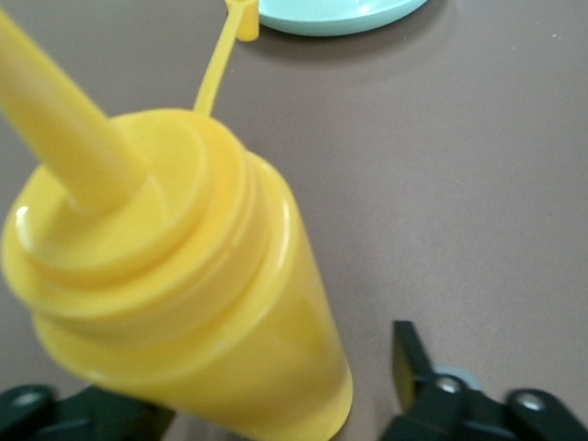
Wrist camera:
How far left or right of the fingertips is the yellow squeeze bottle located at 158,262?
Left by 0.5 in.

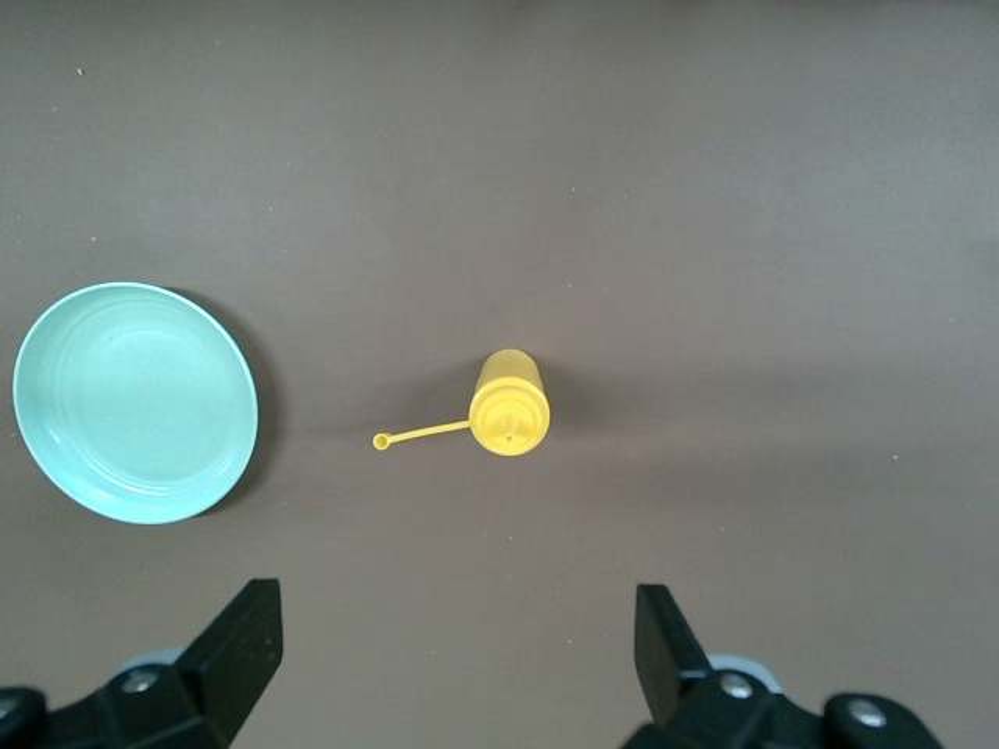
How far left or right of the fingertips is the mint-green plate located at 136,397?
Left by 11.5 in.

